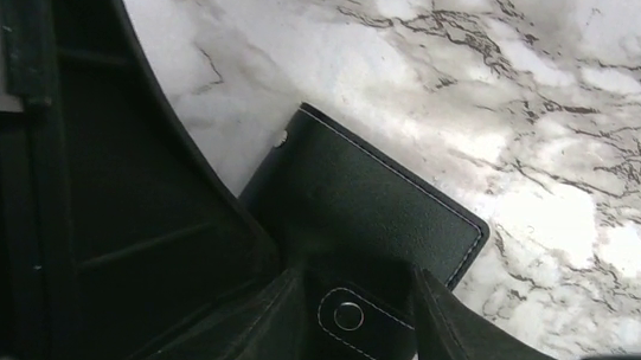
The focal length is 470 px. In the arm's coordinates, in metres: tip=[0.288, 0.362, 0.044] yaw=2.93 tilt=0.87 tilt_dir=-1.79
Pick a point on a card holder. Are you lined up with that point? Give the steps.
Card holder: at (350, 217)
Going straight down, the gripper lands at: (357, 276)
Gap right in the picture ≈ -0.002 m
Gap up in the picture ≈ 0.020 m
Picture right, in the arm's axes = (cos(yaw), sin(yaw)) = (cos(2.93), sin(2.93)) = (-0.978, 0.210)
Picture up, in the arm's axes = (-sin(yaw), cos(yaw)) = (-0.210, -0.978)
Move = gap right × picture right + gap up × picture up = -0.002 × (-0.978, 0.210) + 0.020 × (-0.210, -0.978) = (-0.002, -0.020) m
New position = tip + move = (0.288, 0.362) + (-0.002, -0.020) = (0.286, 0.342) m
Distance to move = √((-0.002)² + (-0.020)²) = 0.02010 m
Lined up (within 0.02 m)? 0.02010 ≥ 0.02, so no
